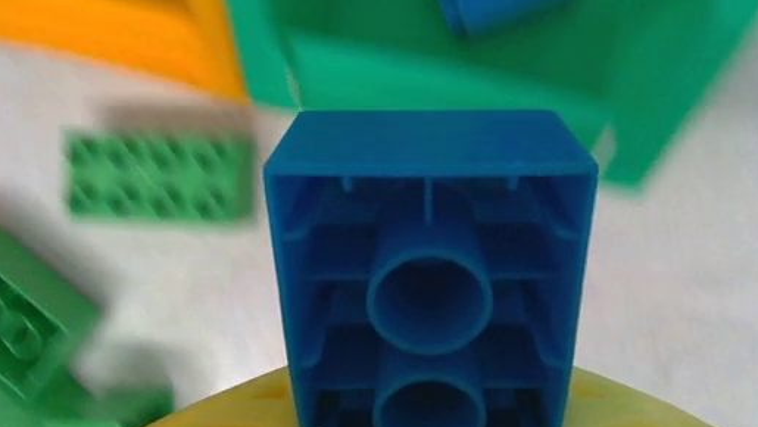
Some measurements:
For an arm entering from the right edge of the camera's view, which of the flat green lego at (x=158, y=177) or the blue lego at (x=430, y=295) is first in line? the blue lego
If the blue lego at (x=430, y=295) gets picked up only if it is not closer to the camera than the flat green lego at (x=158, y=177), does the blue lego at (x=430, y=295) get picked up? no
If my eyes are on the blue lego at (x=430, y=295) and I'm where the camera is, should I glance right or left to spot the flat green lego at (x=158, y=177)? left
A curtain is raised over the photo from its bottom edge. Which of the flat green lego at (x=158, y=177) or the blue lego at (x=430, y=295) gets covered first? the blue lego
